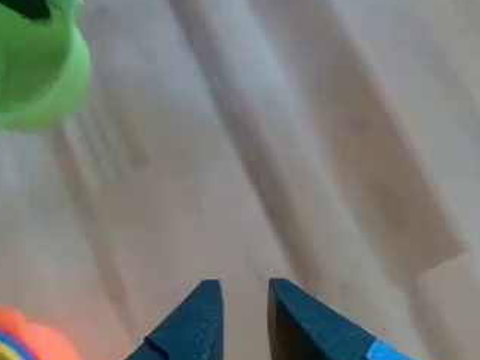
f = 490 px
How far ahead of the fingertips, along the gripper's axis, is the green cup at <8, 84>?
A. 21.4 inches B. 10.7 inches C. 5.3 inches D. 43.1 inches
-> C. 5.3 inches
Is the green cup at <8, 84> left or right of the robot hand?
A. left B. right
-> A. left
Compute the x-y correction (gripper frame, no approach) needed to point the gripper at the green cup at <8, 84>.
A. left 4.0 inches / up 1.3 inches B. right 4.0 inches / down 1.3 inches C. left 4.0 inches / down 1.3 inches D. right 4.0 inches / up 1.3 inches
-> A. left 4.0 inches / up 1.3 inches
